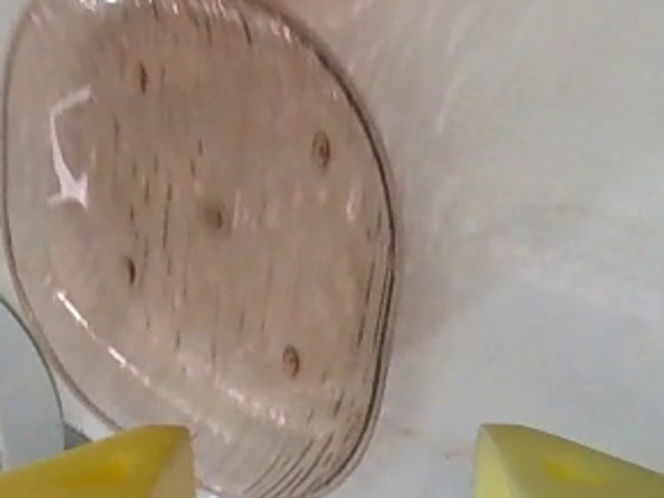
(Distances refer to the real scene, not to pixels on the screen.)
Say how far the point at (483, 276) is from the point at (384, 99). Measured in 3D, the distance from the point at (483, 276) to the point at (384, 99) is 4.7 centimetres.
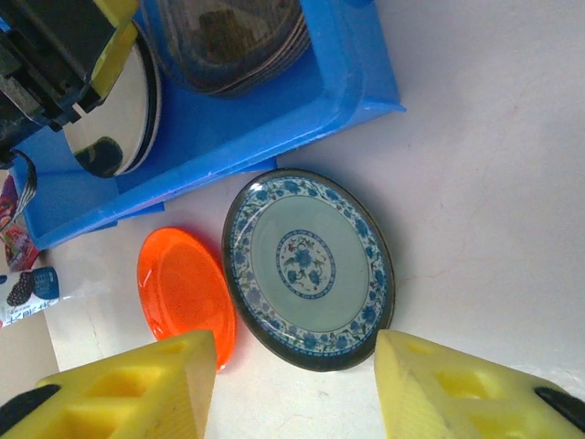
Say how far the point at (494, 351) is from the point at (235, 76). Measured in 3D, the distance from the point at (494, 351) to the point at (235, 76) is 23.5 centimetres.
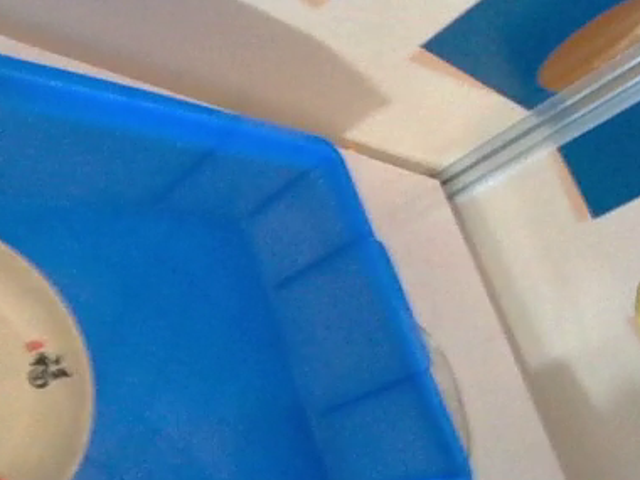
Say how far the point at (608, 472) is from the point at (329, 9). Measured in 3D, the distance from the point at (608, 472) to the point at (329, 9) is 57.1 centimetres.
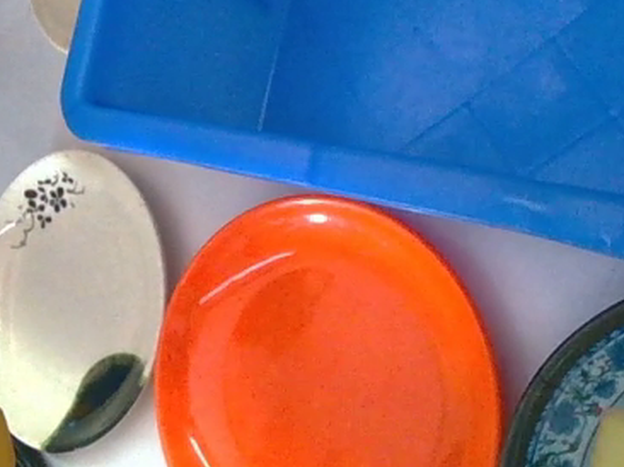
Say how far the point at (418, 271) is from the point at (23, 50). Measured in 3D, the distance from the point at (418, 271) to the point at (23, 50) is 29.8 centimetres.
